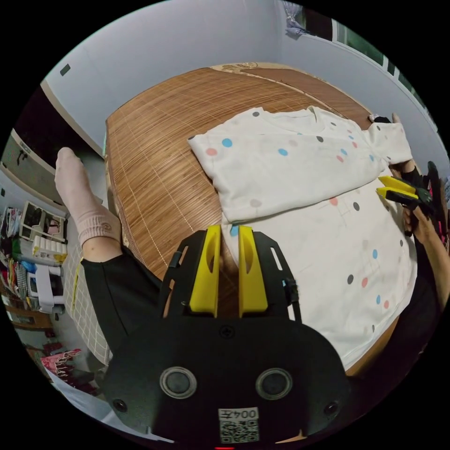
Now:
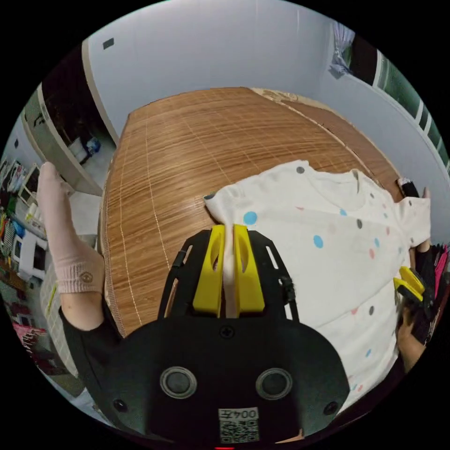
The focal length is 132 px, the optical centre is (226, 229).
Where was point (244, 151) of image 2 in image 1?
[210, 114]
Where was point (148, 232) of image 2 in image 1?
[151, 181]
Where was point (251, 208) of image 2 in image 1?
[220, 141]
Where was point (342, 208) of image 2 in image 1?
[300, 132]
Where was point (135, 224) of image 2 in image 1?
[139, 180]
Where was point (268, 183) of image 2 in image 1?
[231, 127]
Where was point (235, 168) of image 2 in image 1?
[205, 125]
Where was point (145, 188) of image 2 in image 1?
[142, 157]
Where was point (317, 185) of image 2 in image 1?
[273, 121]
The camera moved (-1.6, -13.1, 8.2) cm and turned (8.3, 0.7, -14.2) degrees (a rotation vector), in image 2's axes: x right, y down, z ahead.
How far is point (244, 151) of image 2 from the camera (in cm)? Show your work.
In image 1: (210, 114)
Lens distortion: too large to triangulate
Depth by eye ~ 32.6 cm
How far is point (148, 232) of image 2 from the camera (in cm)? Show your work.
In image 1: (151, 181)
Lens distortion: too large to triangulate
Depth by eye ~ 22.7 cm
